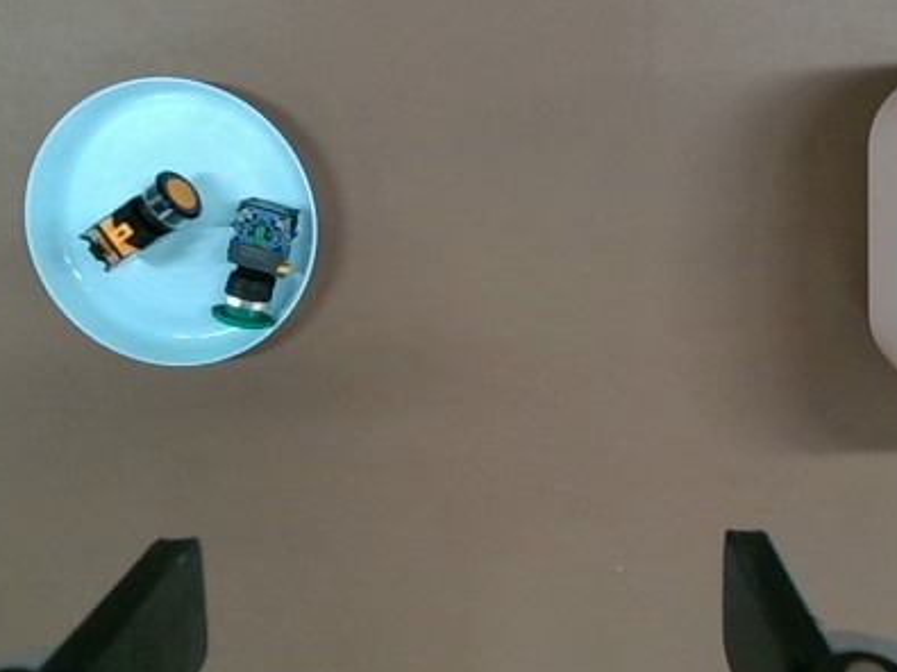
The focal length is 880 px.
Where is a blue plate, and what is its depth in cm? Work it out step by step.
Location: (137, 130)
Edge pixels: (26, 221), (316, 221)
Span in the image = 316 - 26 = 290 px
Physical span ≈ 18.5 cm
Depth = focal length × physical span / span in the image = 880 × 18.5 / 290 = 56.1 cm
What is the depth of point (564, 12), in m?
0.547
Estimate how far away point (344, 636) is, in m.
0.614
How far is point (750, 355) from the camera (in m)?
0.580
